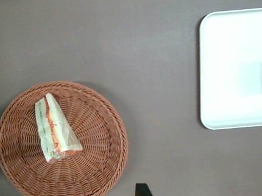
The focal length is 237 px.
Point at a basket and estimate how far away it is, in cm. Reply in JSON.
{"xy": [103, 171], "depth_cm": 56.0}
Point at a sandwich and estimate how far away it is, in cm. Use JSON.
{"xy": [55, 129], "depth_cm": 46.5}
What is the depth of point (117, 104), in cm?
55.5
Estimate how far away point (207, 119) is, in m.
0.557
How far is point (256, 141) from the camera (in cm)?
56.8
